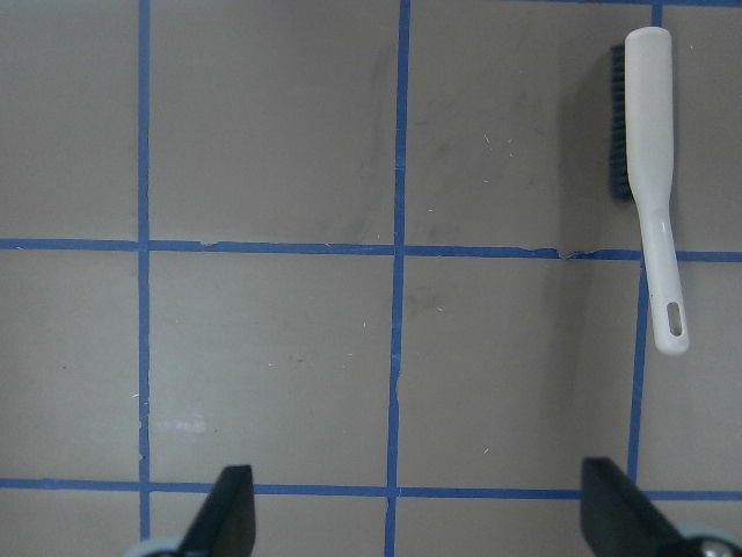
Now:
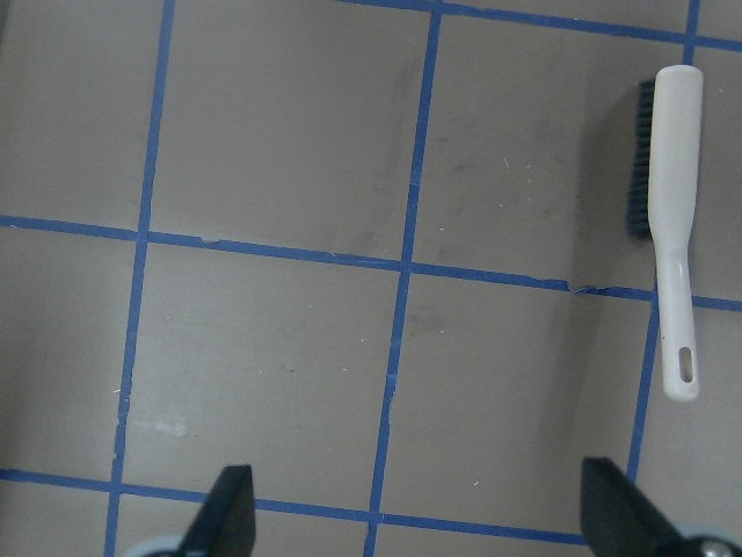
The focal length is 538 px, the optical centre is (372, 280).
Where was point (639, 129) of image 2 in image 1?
[613, 94]
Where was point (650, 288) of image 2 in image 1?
[638, 248]
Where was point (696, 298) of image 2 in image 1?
[682, 254]
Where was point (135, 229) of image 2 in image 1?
[135, 239]
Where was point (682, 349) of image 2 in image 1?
[670, 305]
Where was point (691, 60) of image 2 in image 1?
[660, 20]
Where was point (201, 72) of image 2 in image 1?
[182, 81]
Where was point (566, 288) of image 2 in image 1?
[556, 256]
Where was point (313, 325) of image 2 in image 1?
[316, 315]
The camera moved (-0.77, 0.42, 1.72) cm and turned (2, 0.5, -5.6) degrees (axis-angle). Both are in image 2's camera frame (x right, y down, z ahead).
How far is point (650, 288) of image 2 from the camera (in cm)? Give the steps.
In image 1: (638, 248)
Lens distortion: small
Without the rotation = (638, 248) rotated by (-2, -0.5, 5.6) degrees = (633, 293)
Shift in x = 633 − 650 = -17 px
Pixels from centre = 633 − 372 = 261 px
Depth = (focal length × move right − pixels from centre × move ahead) ÷ shift = (538 × (-0.77) − 261 × 1.72) ÷ (-17) = (-414.26 − 448.92) ÷ (-17) = -863.18 ÷ (-17) = 50.8 cm
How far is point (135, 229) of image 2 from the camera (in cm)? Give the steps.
In image 1: (135, 239)
Lens distortion: small
Without the rotation = (135, 239) rotated by (-2, -0.5, 5.6) degrees = (134, 235)
Shift in y = 235 − 229 = 6 px, too small to triangulate
Depth ≈ 49.5 cm
